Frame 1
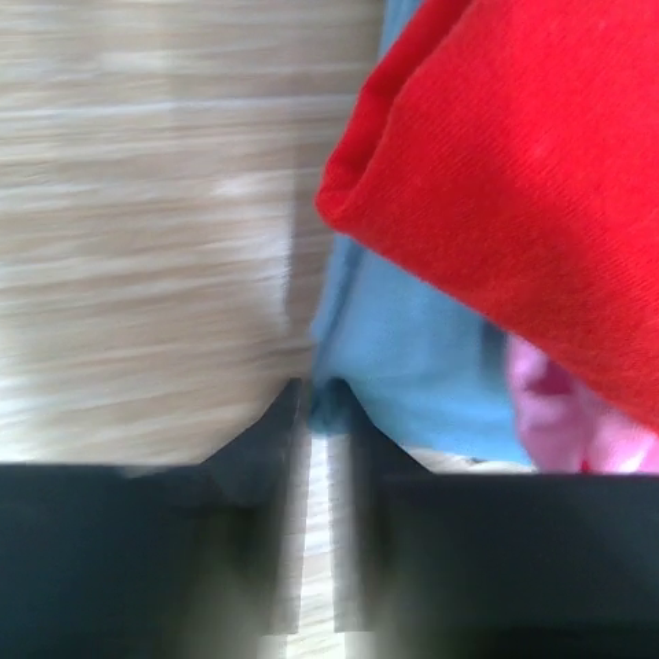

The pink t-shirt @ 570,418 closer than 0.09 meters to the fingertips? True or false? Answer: true
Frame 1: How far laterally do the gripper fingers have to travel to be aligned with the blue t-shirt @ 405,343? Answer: right: 0.025 meters
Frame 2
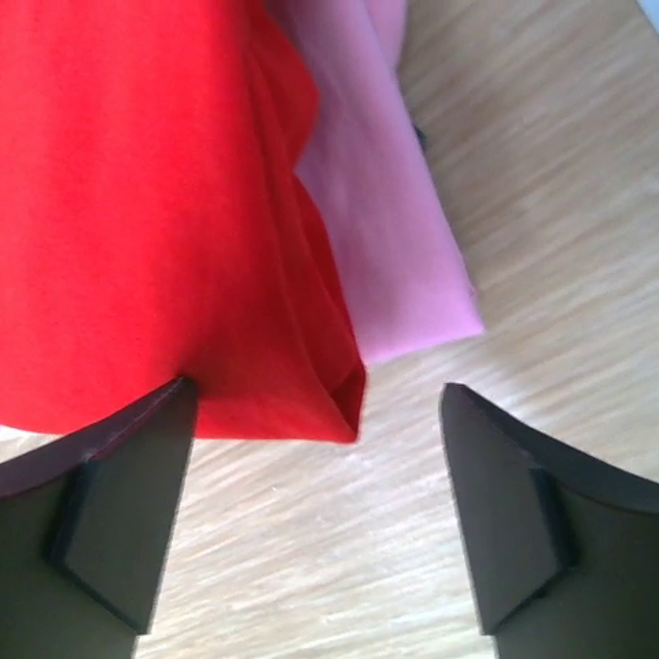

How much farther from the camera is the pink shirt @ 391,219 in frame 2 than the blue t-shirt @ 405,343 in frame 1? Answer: 0.029 meters
